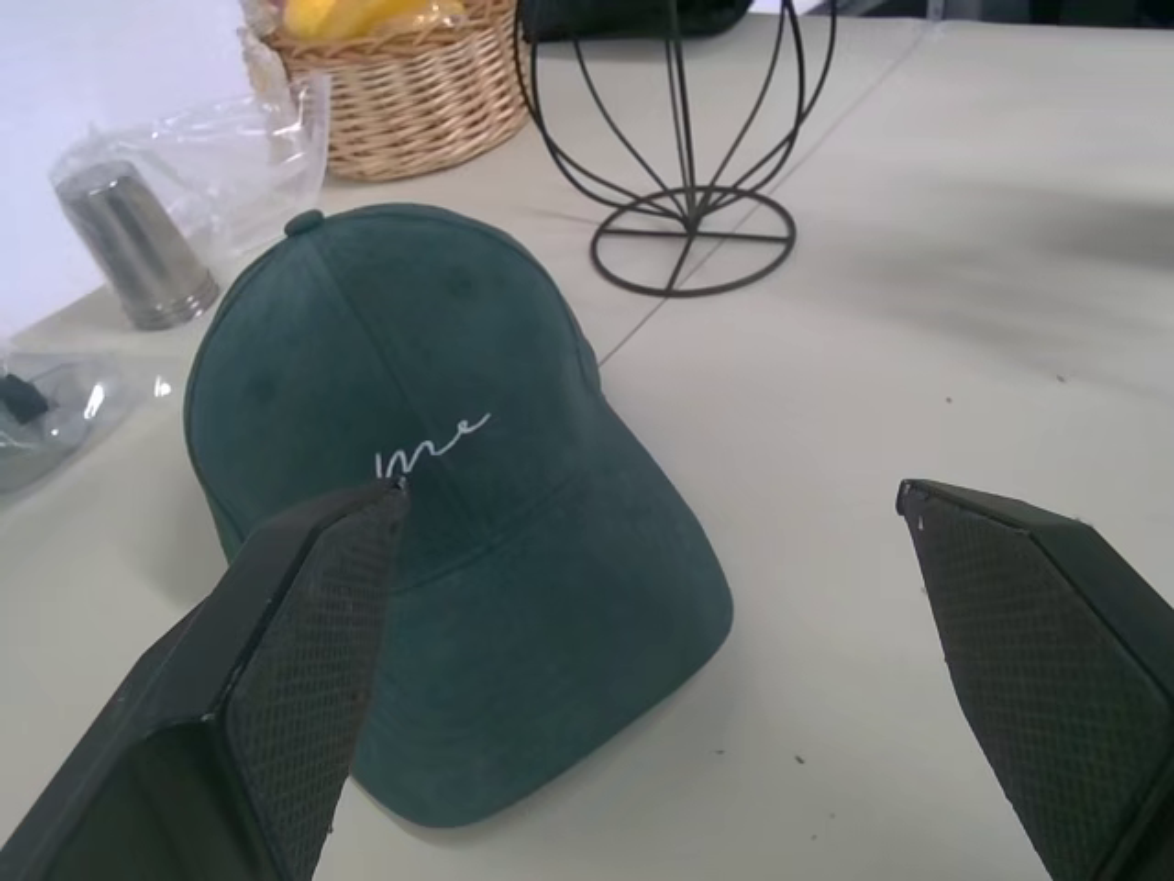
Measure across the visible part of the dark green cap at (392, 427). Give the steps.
Physical size ≈ 17.9 cm
Edges: (281, 243), (588, 752)
Size in pixels = √((588 - 281)² + (752 - 243)²) = 594 px
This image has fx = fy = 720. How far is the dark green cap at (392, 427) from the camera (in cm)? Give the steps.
Distance from the camera = focal length · physical size / size in pixels = 720 · 17.9 / 594 = 21.7 cm
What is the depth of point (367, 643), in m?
0.087
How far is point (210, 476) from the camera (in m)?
0.217
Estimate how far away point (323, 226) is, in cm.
22.6
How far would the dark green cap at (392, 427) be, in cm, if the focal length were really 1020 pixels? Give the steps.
Distance from the camera = focal length · physical size / size in pixels = 1020 · 17.9 / 594 = 30.7 cm
